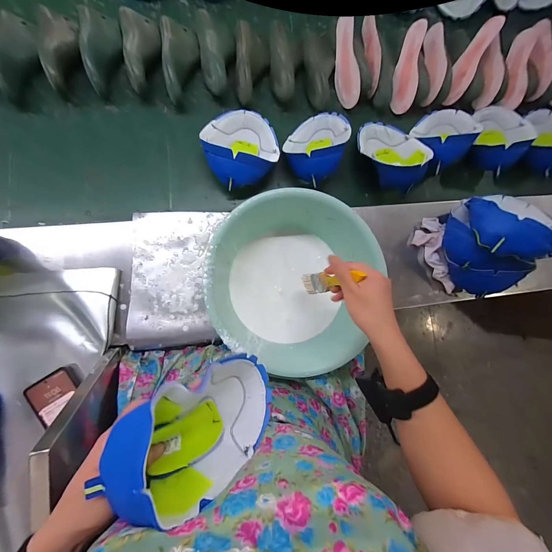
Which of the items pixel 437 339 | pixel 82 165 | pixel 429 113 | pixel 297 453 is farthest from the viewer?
pixel 437 339

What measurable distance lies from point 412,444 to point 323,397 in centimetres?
14.8

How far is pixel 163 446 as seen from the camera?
278 mm

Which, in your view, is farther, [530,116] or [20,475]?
[530,116]

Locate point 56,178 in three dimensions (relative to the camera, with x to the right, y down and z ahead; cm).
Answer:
(-45.1, -20.1, 54.0)

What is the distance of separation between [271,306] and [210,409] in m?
0.258

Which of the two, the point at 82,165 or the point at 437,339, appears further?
the point at 437,339

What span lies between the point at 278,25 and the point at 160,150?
1.266 feet

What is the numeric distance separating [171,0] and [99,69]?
0.260 m

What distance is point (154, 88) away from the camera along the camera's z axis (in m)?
0.580

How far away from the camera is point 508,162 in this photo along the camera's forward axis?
0.625 meters

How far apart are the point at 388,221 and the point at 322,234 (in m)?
0.175

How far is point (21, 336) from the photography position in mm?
464

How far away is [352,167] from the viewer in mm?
604

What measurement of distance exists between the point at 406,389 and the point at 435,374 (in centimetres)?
129.8

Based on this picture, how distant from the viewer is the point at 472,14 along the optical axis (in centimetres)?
69.1

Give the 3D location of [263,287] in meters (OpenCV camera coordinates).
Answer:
(-0.026, 0.023, 0.543)

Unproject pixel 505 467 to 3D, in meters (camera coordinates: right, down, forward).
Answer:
(1.233, 1.030, 1.411)

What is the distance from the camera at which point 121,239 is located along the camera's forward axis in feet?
1.708

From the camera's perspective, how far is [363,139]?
620mm

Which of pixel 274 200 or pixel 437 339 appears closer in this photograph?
pixel 274 200

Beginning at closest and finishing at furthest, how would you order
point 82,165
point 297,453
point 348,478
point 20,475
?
point 348,478 < point 297,453 < point 20,475 < point 82,165

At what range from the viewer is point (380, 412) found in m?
0.374
